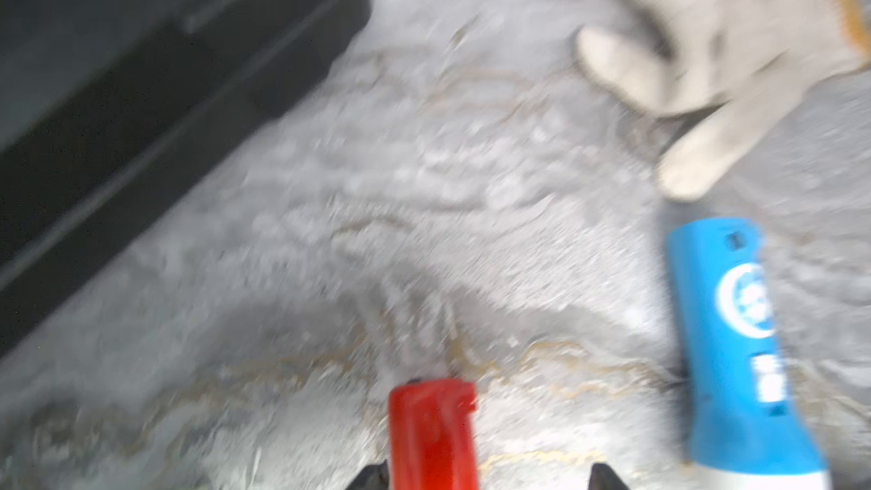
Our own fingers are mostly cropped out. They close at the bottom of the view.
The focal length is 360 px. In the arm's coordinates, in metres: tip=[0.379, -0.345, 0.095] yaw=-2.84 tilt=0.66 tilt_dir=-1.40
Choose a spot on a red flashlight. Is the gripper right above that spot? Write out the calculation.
Red flashlight: at (433, 480)
Going straight down, the gripper lands at: (476, 440)
Error right in the picture ≈ -0.017 m
Error up in the picture ≈ -0.012 m
Picture right, in the arm's axes = (cos(yaw), sin(yaw)) = (cos(-2.84), sin(-2.84)) = (-0.955, -0.297)
Picture up, in the arm's axes = (-sin(yaw), cos(yaw)) = (0.297, -0.955)
Move = error right × picture right + error up × picture up = -0.017 × (-0.955, -0.297) + (-0.012) × (0.297, -0.955) = (0.013, 0.017) m
Goal = tip + move = (0.379, -0.345) + (0.013, 0.017) = (0.392, -0.328) m
Distance to move = √(0.013² + 0.017²) = 0.021 m
Lined up (within 0.02 m)? 0.021 ≥ 0.02, so no
